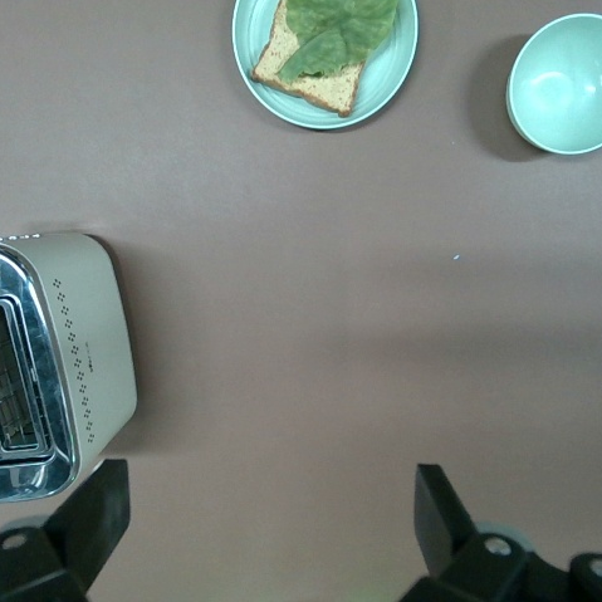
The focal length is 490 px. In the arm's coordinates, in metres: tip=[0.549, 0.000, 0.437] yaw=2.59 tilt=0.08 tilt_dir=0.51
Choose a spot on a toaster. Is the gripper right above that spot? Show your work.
Toaster: pixel (29, 303)
Spot straight below the gripper: (308, 301)
Offset right in the image ≈ -0.240 m
Offset up in the image ≈ 0.027 m
Image right, in the arm's axes = (cos(yaw), sin(yaw)) = (cos(2.59), sin(2.59)) = (-0.852, 0.524)
Image up, in the arm's axes = (-sin(yaw), cos(yaw)) = (-0.524, -0.852)
Move = offset right · image right + offset up · image up = -0.240 · (-0.852, 0.524) + 0.027 · (-0.524, -0.852) = (0.190, -0.149) m
Target = tip + move = (0.549, 0.000) + (0.190, -0.149) = (0.739, -0.149) m
Distance to move = √(0.190² + (-0.149)²) = 0.241 m
Lined up (within 0.02 m)? 0.241 ≥ 0.02, so no
